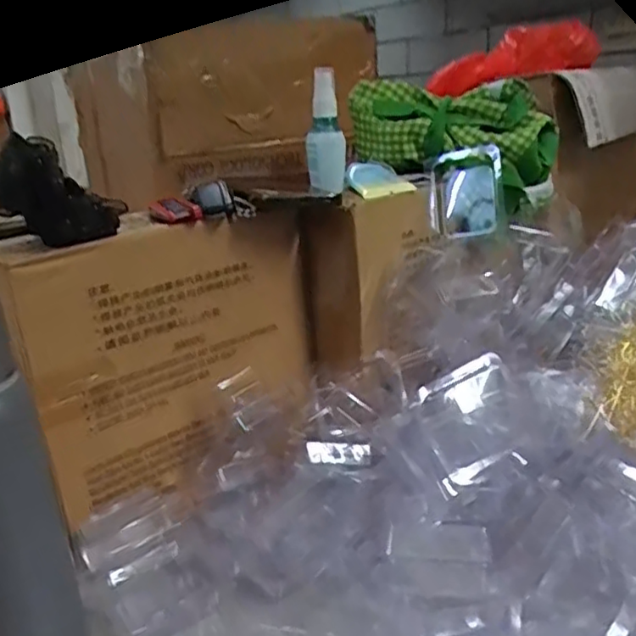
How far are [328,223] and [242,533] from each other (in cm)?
29.6

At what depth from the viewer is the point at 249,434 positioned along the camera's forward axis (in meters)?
0.62

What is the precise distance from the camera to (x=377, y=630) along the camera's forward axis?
466 mm

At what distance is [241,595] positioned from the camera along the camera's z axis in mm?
504

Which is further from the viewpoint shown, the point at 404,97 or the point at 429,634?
the point at 404,97

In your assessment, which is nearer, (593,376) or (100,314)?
(593,376)

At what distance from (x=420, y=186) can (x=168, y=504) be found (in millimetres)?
391

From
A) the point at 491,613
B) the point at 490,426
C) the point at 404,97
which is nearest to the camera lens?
the point at 491,613

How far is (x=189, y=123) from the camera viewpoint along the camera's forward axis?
0.82 meters

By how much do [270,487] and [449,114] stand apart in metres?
0.42

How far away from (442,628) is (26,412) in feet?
1.03

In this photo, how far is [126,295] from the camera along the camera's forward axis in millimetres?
549

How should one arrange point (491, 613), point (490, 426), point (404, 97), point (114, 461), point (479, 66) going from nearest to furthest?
point (491, 613), point (490, 426), point (114, 461), point (404, 97), point (479, 66)

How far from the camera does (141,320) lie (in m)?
0.56

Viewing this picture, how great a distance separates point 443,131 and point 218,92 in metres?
0.30

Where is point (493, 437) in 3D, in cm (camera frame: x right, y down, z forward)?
(13.5, 9.3, 50.1)

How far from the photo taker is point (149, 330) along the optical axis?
0.57 m

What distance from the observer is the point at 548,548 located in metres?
0.46

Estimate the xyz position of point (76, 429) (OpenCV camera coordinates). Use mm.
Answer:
(-204, 94, 548)

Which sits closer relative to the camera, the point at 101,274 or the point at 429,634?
the point at 429,634

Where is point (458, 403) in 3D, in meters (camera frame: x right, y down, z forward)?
(0.111, 0.068, 0.515)

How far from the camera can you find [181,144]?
859 mm

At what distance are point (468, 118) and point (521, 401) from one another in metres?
0.33
